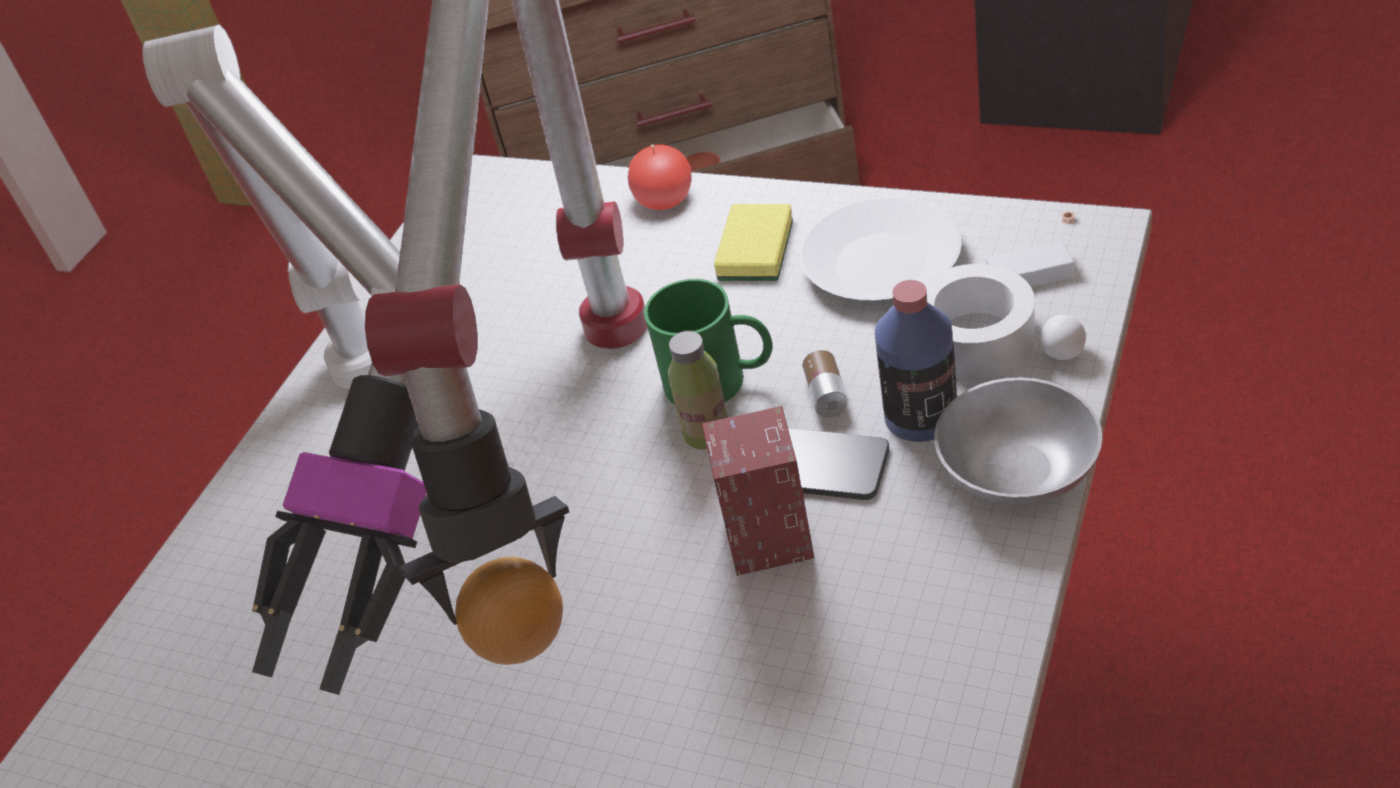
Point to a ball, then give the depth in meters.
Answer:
[1063,337], 1.403 meters

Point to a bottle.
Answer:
(694, 387)

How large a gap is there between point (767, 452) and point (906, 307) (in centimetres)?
18.6

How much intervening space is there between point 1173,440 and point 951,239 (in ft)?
2.712

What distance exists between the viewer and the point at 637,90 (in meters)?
2.585

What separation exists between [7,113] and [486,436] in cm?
224.8

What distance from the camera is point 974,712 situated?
3.854ft

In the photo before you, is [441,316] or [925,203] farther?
[925,203]

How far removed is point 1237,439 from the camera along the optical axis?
7.216 ft

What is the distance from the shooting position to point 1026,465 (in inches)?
52.80

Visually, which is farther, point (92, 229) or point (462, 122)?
point (92, 229)

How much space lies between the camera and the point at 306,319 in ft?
9.108

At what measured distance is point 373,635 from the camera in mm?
1137

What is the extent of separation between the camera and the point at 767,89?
8.684ft

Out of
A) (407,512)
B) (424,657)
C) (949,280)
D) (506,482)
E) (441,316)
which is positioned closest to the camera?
(441,316)

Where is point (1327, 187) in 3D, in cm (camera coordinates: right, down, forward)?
(107.1, -35.2, 256.3)

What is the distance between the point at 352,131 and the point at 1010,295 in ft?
6.913

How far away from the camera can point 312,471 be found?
1.177 meters

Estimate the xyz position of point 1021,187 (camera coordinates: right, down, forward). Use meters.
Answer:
(0.578, -0.371, 2.701)
